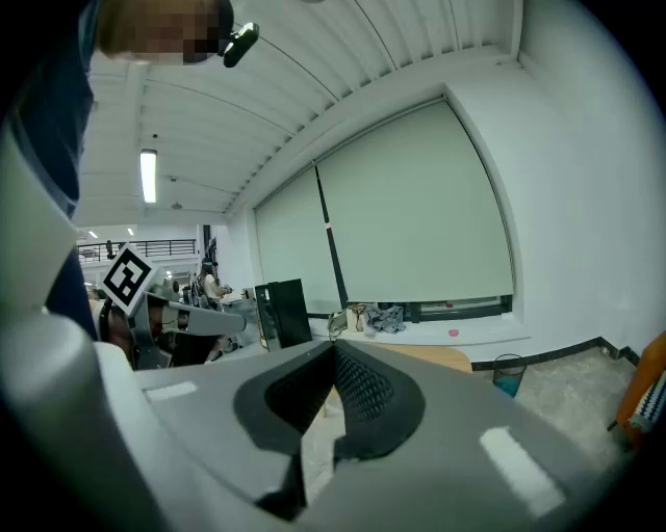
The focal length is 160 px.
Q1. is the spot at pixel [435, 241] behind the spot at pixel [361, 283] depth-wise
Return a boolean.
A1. false

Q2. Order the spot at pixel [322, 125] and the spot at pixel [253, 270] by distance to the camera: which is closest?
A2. the spot at pixel [322, 125]

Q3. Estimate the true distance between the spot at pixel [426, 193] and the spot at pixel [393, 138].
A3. 0.68 meters

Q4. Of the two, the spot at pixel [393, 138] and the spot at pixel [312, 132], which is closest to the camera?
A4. the spot at pixel [393, 138]

